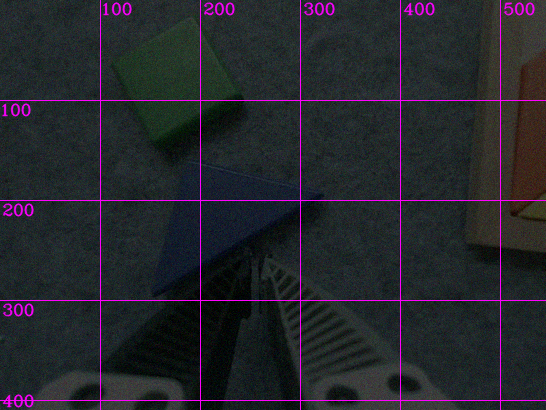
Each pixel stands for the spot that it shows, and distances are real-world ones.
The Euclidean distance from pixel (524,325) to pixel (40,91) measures 0.188 m.
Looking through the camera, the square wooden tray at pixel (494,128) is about 0.123 m away.
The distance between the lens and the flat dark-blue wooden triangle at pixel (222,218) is 0.127 m.
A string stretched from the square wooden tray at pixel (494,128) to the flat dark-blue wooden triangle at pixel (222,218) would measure 0.091 m.
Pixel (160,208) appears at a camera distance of 0.139 m.
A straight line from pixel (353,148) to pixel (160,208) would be 0.071 m long.
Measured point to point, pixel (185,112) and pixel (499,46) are 0.105 m apart.
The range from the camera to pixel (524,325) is 0.124 m.
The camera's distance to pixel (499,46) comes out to 0.126 m.
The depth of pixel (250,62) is 0.142 m.
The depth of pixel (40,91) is 0.148 m.
